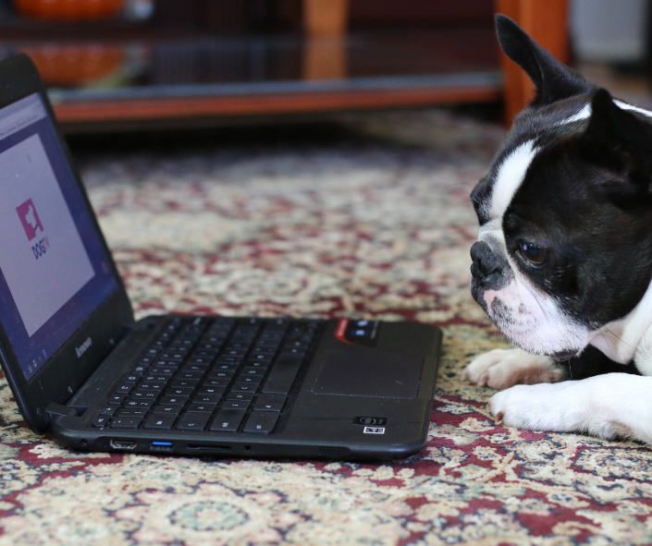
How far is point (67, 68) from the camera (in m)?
2.805
